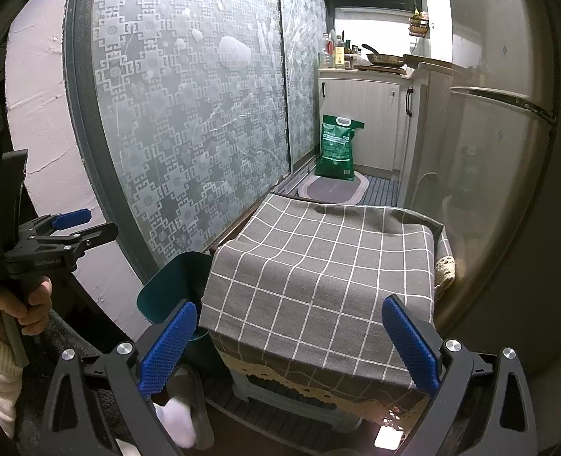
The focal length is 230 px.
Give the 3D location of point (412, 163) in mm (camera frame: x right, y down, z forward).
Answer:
(377, -187, 569)

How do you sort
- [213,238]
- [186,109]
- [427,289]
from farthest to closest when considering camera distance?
[213,238]
[186,109]
[427,289]

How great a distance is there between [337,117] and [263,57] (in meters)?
0.737

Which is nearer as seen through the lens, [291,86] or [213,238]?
[213,238]

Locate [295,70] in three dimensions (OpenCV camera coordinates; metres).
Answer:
(0.077, -0.903, 1.100)

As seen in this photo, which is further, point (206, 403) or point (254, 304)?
point (206, 403)

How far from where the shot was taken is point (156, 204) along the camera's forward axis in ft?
1.871

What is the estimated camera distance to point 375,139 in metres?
1.355

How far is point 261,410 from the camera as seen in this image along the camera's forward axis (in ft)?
1.517

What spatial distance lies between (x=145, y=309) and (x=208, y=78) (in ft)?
2.231

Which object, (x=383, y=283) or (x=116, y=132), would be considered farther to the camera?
(x=116, y=132)

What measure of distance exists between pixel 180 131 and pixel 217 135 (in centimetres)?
16.1

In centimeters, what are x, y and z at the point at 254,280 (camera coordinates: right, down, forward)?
(-3.0, 6.0, 26.1)

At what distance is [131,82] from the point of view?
1.258 feet

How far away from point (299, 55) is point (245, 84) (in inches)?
25.48

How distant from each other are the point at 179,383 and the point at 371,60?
2.050 meters

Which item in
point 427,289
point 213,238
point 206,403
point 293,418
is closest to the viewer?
point 427,289

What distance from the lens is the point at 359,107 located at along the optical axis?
127.8 centimetres

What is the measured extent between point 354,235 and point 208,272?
40.4cm

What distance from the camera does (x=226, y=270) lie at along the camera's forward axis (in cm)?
27.4

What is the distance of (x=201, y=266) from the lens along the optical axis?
0.580 metres

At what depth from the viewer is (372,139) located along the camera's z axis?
1.362 metres

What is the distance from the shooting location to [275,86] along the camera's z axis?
92.3 cm
